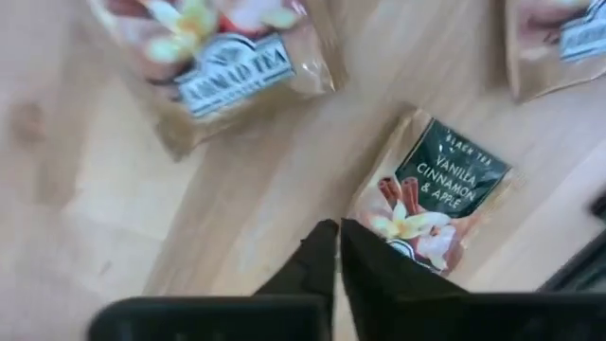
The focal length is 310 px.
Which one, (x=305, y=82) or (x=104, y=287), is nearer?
(x=305, y=82)

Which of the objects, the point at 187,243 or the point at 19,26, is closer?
the point at 19,26

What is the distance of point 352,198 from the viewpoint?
129 millimetres

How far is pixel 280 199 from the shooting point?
0.126m

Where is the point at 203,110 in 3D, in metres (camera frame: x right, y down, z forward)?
(-0.035, -0.022, 0.104)

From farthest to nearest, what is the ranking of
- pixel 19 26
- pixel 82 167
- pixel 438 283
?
pixel 82 167, pixel 19 26, pixel 438 283

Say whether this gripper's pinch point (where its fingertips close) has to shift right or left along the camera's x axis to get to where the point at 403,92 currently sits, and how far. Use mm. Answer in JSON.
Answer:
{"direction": "right", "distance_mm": 25}

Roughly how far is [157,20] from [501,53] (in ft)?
0.372

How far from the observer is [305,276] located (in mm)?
65

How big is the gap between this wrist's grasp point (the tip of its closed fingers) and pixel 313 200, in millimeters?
21

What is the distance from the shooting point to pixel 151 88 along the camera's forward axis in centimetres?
10.0

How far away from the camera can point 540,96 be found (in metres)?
0.114

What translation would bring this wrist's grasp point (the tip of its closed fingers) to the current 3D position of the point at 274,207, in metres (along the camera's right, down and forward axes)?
(-0.023, -0.005, 0.018)

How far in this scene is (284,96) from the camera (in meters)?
0.105

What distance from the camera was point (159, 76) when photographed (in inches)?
3.88

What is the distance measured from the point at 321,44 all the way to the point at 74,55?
0.077m

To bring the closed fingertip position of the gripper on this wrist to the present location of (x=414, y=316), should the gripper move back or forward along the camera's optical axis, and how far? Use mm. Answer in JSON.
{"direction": "back", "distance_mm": 62}

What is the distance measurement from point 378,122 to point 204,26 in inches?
2.63

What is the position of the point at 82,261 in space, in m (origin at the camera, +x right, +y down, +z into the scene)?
(-0.097, 0.038, 0.132)

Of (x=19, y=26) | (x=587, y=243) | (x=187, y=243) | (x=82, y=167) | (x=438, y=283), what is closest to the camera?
(x=438, y=283)

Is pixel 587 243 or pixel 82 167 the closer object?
pixel 82 167

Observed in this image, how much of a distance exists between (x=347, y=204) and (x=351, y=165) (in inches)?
0.73

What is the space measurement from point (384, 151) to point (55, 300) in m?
0.164

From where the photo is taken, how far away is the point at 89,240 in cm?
12.7

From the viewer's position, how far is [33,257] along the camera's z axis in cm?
12.9

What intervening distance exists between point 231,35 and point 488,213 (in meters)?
0.131

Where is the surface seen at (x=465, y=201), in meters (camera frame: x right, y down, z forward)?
(0.070, 0.012, 0.134)
